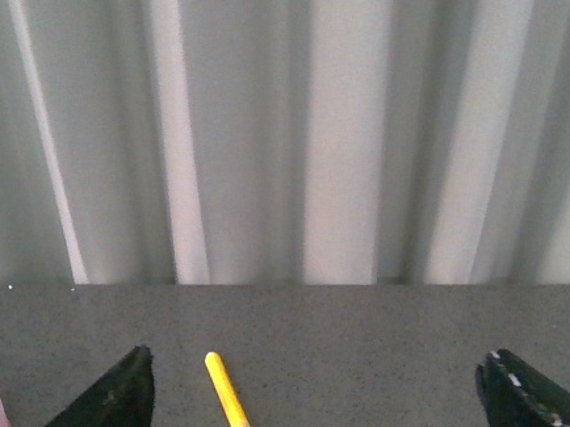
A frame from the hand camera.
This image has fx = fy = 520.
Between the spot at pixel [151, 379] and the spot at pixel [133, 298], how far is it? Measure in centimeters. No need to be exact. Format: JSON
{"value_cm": 55}

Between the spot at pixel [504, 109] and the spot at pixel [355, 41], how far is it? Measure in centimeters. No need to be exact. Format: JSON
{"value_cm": 17}

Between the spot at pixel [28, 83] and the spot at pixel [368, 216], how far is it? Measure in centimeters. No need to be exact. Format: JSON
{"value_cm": 40}

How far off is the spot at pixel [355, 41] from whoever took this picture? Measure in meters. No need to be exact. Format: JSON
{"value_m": 0.53}

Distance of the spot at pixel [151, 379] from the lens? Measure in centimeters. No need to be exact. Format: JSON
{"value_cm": 9}

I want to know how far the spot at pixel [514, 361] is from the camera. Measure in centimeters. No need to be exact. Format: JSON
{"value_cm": 9}

